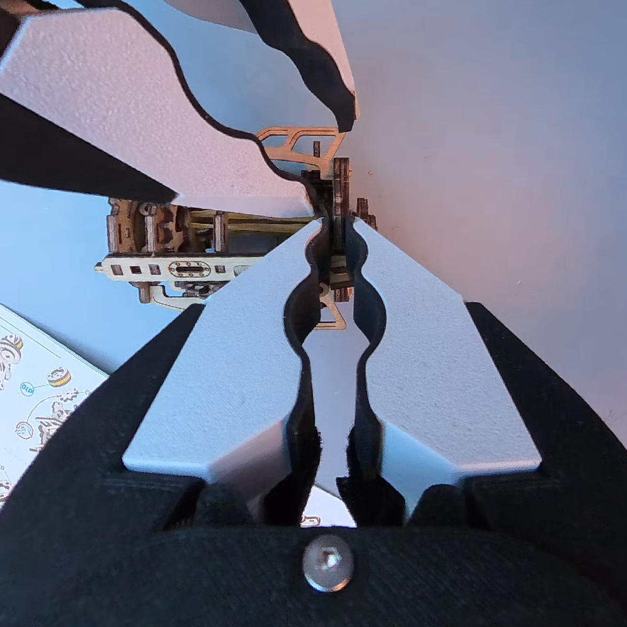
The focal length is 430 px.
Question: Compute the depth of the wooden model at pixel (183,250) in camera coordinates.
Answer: ~0.156 meters.

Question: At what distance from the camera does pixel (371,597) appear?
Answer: ~0.051 meters.

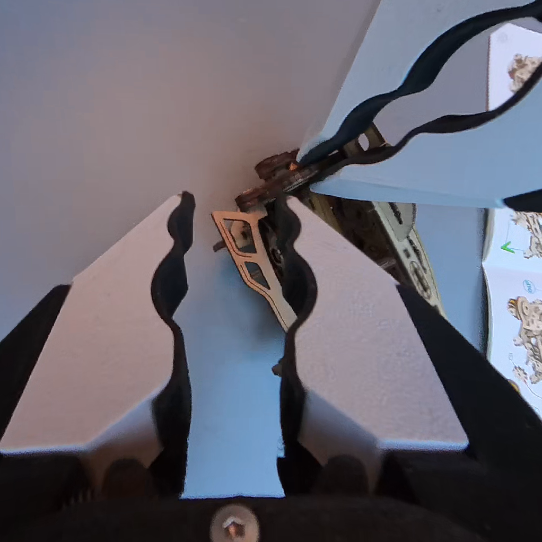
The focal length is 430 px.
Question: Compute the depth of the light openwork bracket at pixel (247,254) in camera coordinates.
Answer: ~0.155 meters.

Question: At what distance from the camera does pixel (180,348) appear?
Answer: ~0.080 meters.

